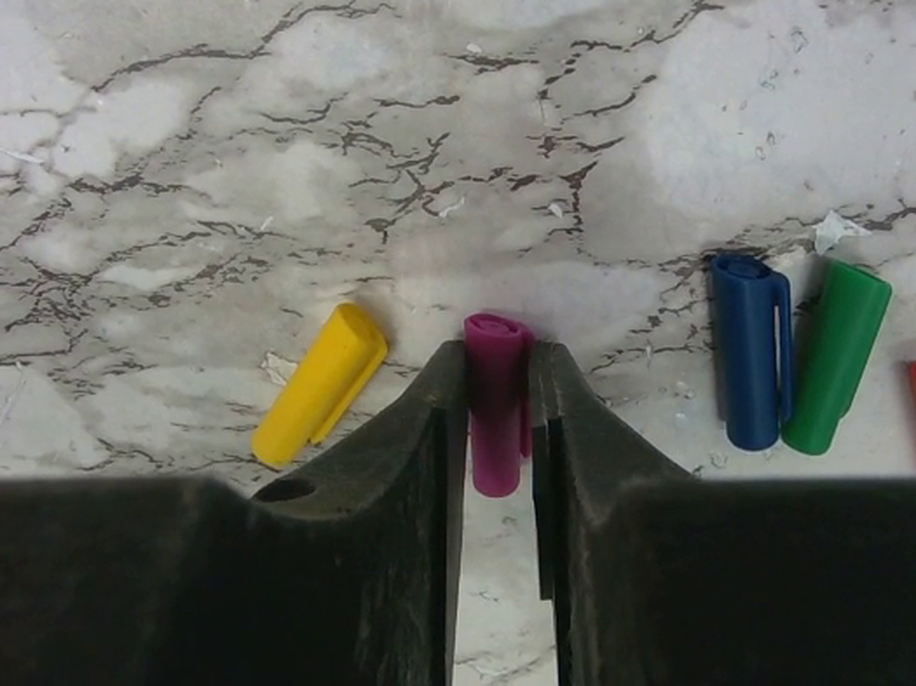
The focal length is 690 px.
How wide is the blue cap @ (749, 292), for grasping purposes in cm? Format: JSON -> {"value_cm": 1.4}
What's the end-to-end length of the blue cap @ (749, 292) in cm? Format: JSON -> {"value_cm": 4.1}
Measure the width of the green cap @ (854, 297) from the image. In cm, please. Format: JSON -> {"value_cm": 1.2}
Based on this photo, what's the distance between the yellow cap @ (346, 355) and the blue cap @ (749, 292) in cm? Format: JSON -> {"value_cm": 8.2}
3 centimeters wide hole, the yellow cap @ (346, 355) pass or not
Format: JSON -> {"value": true}
